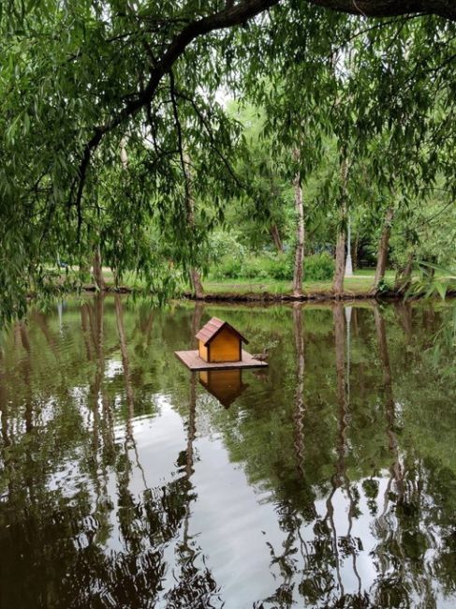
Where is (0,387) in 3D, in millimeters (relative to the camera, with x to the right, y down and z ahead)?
(-4142, 1509, 10125)

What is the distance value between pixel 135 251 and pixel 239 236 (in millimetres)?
22567

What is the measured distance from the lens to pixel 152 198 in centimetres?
486

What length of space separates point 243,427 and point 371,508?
261 centimetres

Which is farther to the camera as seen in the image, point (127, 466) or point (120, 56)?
point (127, 466)

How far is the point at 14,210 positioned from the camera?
3422 millimetres

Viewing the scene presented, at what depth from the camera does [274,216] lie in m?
5.66

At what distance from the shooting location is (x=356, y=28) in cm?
533

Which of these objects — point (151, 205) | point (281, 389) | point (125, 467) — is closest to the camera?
point (151, 205)

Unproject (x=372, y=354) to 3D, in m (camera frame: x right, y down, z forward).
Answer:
(3.19, 1.11, 12.29)

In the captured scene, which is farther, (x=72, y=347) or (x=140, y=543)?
(x=72, y=347)

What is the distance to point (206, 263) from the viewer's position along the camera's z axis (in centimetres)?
462

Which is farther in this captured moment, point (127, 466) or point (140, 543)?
point (127, 466)

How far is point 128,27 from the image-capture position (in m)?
3.95

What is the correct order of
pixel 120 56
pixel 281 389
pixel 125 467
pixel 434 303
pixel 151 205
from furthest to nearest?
pixel 434 303, pixel 281 389, pixel 125 467, pixel 151 205, pixel 120 56

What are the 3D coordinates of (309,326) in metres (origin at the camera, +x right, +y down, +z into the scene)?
(2.49, 0.67, 17.02)

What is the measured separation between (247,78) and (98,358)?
860 cm

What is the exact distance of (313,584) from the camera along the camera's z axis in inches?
149

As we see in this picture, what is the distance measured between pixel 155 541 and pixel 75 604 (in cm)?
86

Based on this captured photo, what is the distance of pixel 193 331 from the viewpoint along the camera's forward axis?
1673cm

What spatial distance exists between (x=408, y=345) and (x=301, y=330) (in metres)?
3.70

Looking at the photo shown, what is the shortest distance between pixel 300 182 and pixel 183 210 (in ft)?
3.58

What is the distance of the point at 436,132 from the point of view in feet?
17.5
